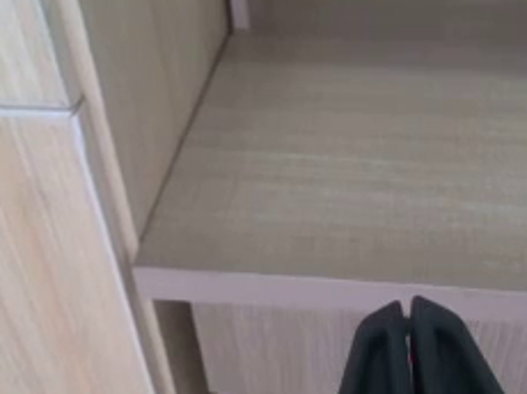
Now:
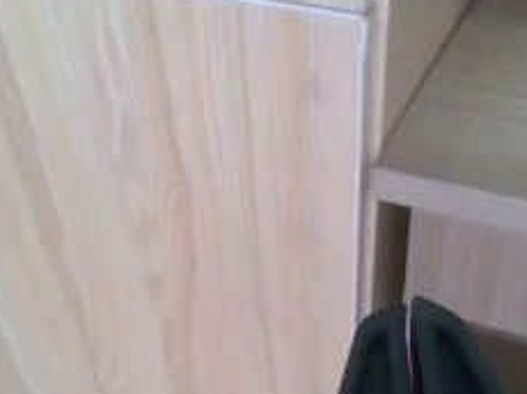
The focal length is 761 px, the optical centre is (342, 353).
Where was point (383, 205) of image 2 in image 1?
[159, 303]
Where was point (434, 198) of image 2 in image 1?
[210, 289]
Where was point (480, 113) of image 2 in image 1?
[246, 178]
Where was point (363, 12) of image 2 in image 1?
[70, 107]
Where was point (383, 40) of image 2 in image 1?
[106, 130]
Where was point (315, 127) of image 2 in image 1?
[53, 234]
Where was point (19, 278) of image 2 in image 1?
out of view
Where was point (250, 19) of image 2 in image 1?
out of view
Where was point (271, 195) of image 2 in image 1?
[27, 311]
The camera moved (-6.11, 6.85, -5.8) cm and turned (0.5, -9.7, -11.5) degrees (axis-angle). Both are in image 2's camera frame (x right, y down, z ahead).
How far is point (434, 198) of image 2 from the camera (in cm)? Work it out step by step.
In image 1: (210, 289)
Lens distortion: small
Corrected for the turn = (210, 289) rotated by (-0.5, 9.7, 11.5) degrees = (354, 285)
Shift in y = 285 − 198 = 87 px
Pixels from centre = 285 − 353 = -68 px
Depth = (focal length × move down − pixels from centre × move ahead) ÷ shift = (761 × 6.85 − (-68) × (-5.8)) ÷ 87 = (5212.85 − 394.4) ÷ 87 = 4818.45 ÷ 87 = 55.4 cm
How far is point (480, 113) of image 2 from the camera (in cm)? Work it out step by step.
In image 1: (246, 178)
Lens distortion: small
Corrected for the turn = (246, 178) rotated by (-0.5, 9.7, 11.5) degrees = (410, 183)
Shift in x = 410 − 480 = -70 px
Pixels from centre = 410 − 342 = 68 px
Depth = (focal length × move right − pixels from centre × move ahead) ÷ shift = (761 × (-6.11) − 68 × (-5.8)) ÷ (-70) = (-4649.71 − (-394.4)) ÷ (-70) = -4255.31 ÷ (-70) = 60.8 cm
